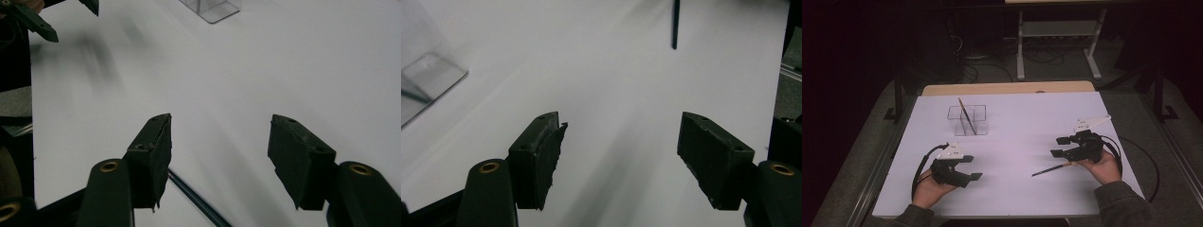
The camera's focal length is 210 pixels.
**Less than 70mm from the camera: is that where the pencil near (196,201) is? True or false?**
False

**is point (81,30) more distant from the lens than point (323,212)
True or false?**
True

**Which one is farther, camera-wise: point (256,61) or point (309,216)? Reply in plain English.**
My answer is point (256,61).

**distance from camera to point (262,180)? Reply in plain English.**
About 176mm from the camera.

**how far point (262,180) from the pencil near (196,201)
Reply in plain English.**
Approximately 59mm.

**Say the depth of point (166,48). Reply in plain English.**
Looks like 309mm.

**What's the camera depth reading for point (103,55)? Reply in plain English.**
It's roughly 329mm from the lens.

